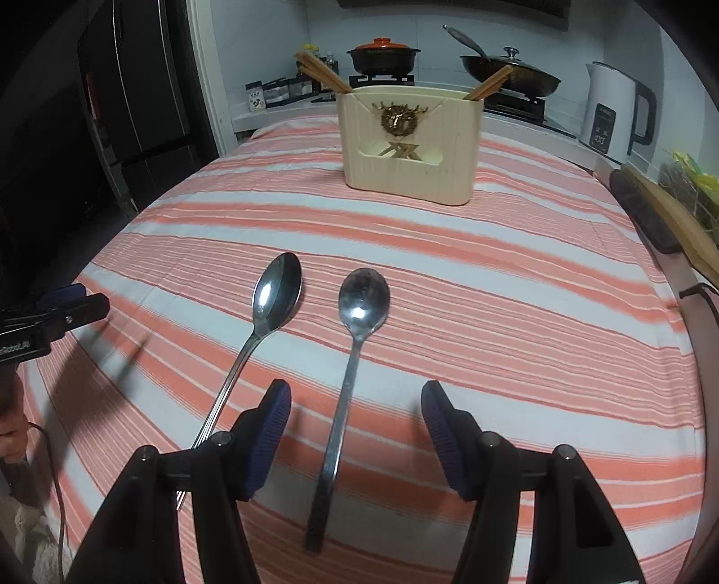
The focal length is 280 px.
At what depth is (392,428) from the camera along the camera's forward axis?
5.54 inches

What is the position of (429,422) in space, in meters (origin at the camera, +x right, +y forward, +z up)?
(0.032, 0.107, -0.048)

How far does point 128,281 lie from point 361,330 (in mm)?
296

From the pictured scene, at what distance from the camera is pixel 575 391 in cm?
13.5

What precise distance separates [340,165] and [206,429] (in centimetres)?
38.4

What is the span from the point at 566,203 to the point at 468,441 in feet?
1.286

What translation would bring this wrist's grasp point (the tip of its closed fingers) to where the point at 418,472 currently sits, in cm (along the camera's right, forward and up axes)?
(3.2, -0.6, -4.8)

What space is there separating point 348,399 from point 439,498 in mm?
77

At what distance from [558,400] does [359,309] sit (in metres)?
0.147

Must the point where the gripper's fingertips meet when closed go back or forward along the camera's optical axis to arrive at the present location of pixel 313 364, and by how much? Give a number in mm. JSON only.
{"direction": "forward", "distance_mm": 42}

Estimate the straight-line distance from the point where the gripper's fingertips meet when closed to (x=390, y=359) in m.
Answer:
0.046

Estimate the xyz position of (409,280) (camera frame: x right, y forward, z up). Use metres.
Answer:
(0.042, 0.212, 0.024)

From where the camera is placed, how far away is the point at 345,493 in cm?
11.9

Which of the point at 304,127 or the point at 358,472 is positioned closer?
the point at 358,472

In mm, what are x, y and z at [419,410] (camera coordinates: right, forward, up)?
(36, 146, -56)

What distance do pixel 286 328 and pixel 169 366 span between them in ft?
0.333

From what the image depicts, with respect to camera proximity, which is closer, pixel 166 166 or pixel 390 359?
pixel 390 359

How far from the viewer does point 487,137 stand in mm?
457

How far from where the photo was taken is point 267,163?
0.432m

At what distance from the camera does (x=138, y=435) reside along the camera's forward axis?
13.7 centimetres

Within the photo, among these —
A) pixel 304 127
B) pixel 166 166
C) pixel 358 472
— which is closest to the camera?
pixel 358 472

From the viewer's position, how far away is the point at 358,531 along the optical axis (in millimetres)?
105

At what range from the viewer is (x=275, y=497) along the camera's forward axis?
4.65 inches

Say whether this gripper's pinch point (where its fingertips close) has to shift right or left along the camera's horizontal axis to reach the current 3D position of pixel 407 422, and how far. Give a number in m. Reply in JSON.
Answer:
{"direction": "right", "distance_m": 0.028}

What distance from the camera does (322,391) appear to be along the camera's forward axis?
0.159m

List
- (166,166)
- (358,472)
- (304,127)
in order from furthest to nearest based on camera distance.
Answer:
(166,166), (304,127), (358,472)

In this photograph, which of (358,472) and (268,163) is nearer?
(358,472)
